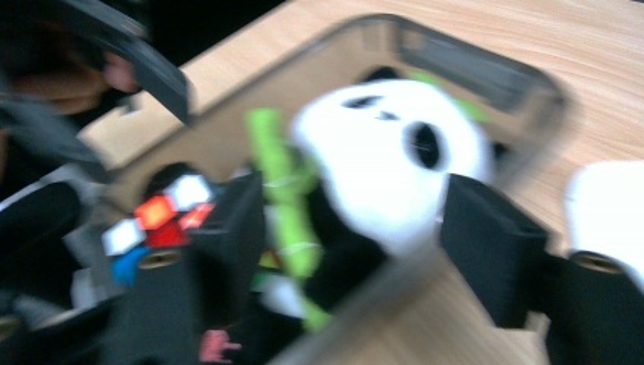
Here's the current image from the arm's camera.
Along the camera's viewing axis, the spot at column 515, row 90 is 17.6 cm out.
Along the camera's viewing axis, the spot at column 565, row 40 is 35.5 cm out.
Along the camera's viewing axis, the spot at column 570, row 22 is 37.1 cm out.
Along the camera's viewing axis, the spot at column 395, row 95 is 19.6 cm out.
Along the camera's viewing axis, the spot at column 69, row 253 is 41.2 cm out.
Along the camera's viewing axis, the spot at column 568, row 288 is 6.2 cm out.
